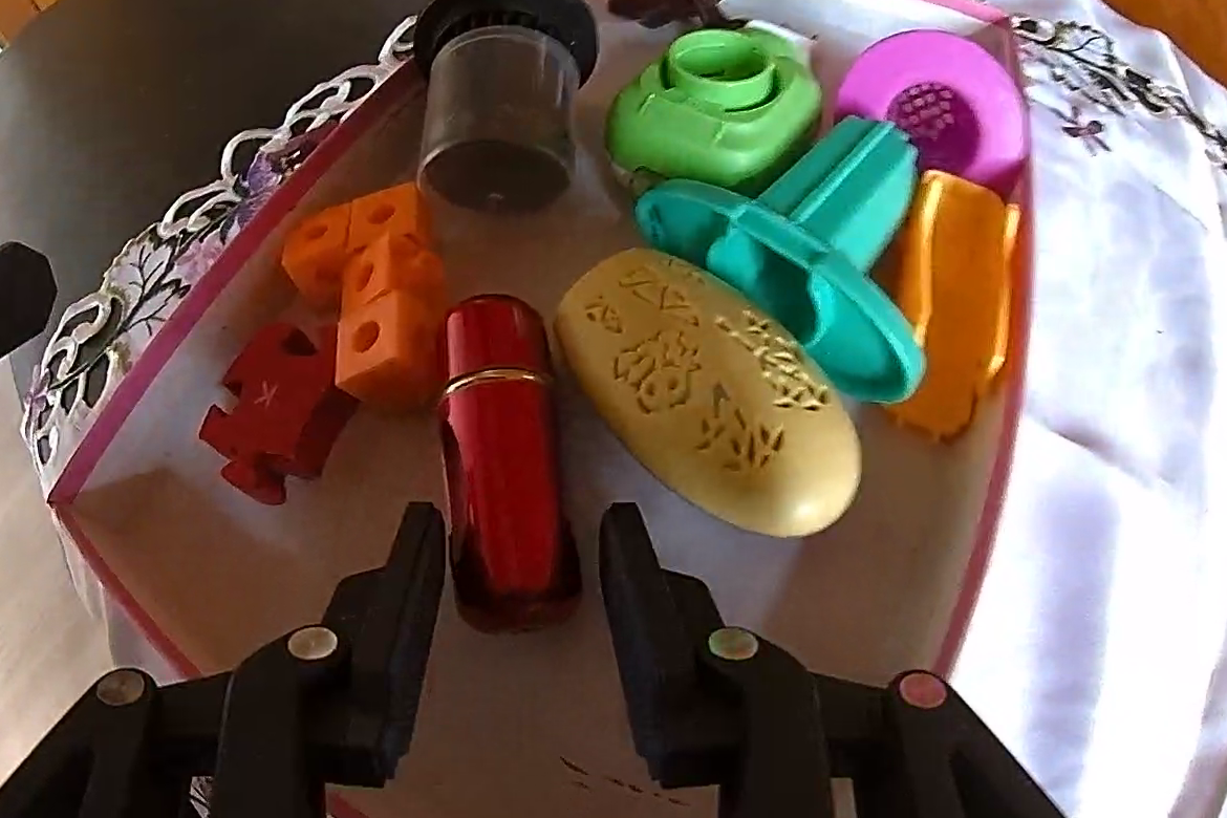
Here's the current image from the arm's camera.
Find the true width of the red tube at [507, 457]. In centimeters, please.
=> 2.2 centimeters
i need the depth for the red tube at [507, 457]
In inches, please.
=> 4.9 inches
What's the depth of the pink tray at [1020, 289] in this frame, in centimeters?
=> 11.4 centimeters
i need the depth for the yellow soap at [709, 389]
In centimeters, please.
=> 11.8 centimeters
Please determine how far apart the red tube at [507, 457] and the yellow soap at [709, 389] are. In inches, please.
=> 1.6 inches
